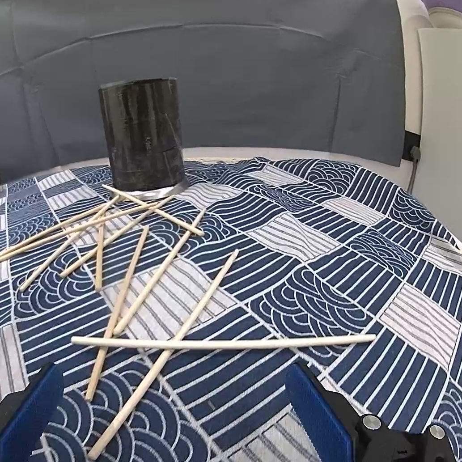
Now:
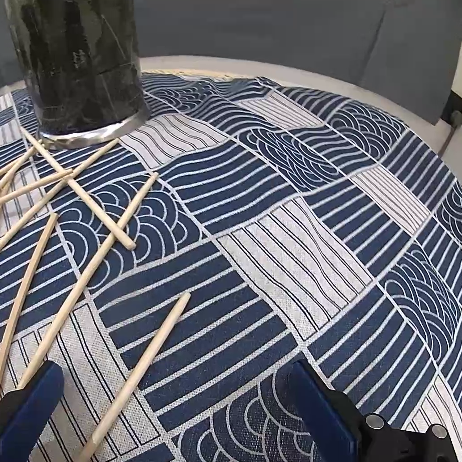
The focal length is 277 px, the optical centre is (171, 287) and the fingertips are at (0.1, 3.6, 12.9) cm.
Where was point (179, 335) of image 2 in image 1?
[236, 266]
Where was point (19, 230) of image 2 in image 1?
[122, 234]
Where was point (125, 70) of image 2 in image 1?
[177, 151]
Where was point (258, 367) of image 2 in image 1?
[283, 274]
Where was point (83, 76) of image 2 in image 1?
[151, 153]
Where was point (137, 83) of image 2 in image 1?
[181, 162]
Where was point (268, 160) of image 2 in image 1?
[268, 198]
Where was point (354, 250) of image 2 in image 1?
[326, 233]
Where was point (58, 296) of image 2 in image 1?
[160, 257]
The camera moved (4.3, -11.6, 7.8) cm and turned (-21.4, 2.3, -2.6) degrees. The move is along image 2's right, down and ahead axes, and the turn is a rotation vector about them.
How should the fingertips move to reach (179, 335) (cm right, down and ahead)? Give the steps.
Match in image 1: (236, 266)
Lens distortion: small
With the camera's turn undone = (236, 266) rotated by (21.4, -2.3, 2.6) degrees = (234, 157)
Disparity in y = 157 - 335 = -178 px
Pixels from centre = 157 - 287 = -130 px
Depth = (focal length * move down - pixels from centre * move ahead) / disparity = (277 * (-11.6) - (-130) * 7.8) / (-178) = (-3213.2 - (-1014)) / (-178) = -2199.2 / (-178) = 12.4 cm
Right of the camera = (x - centre x) * depth / focal length = (179 - 171) * 12.4 / 277 = 0.4 cm
Down from the camera = (y - centre y) * depth / focal length = (335 - 287) * 12.4 / 277 = 2.1 cm
From the fingertips = (right, down, depth) - fingertips = (0.4, 2.1, 12.4) - (0.1, 3.6, 12.9) = (0.3, -1.5, -0.5) cm
Is that point where the fingertips would close? maybe
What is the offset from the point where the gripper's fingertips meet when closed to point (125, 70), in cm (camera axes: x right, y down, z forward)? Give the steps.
Match in image 1: (177, 151)
Lens distortion: too large to triangulate
Estimated depth ~ 17.3 cm
Right of the camera ~ -3.8 cm
Down from the camera ~ -17.7 cm
From the fingertips = (right, down, depth) - fingertips = (-3.8, -17.7, 17.3) - (0.1, 3.6, 12.9) = (-3.9, -21.3, 4.4) cm
Is that point where the fingertips would close? no
